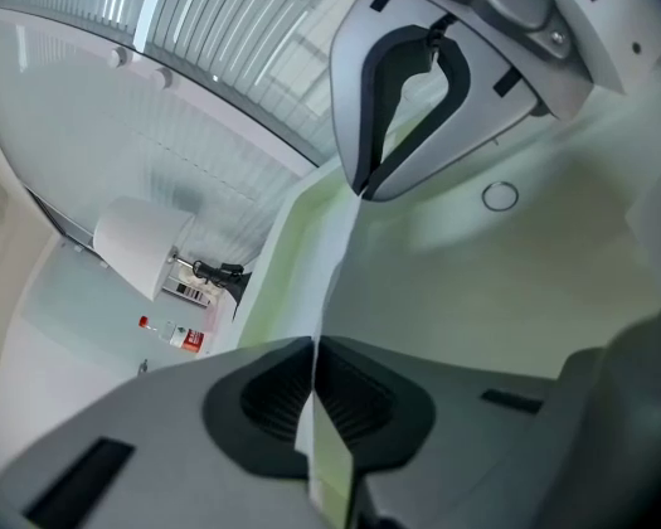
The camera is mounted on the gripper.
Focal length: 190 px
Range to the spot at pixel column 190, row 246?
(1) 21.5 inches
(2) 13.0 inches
(1) 21.5 inches
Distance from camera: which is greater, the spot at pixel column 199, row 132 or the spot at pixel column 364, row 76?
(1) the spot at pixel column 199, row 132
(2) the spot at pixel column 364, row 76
(1) the spot at pixel column 199, row 132
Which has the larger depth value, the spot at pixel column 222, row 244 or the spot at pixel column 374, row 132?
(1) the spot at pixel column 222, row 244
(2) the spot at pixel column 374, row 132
(1) the spot at pixel column 222, row 244
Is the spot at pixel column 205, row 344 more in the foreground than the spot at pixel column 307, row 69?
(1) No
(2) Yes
(1) No
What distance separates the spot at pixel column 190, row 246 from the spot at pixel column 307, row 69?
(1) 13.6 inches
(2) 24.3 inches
(2) 24.3 inches
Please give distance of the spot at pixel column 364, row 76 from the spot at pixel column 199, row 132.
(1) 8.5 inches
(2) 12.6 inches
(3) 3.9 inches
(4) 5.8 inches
(2) 12.6 inches
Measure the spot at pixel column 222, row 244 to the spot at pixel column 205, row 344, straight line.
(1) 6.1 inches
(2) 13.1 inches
(2) 13.1 inches
